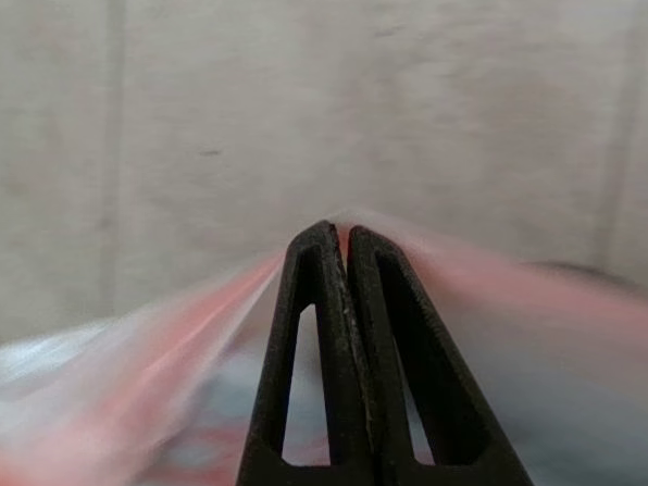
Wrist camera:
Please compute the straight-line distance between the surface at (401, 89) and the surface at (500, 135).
About 2 inches.
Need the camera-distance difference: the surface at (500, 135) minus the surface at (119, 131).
About -4 inches.
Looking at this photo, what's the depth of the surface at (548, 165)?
About 14 inches.
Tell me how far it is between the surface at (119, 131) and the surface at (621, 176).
About 12 inches.
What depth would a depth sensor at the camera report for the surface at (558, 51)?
About 14 inches.
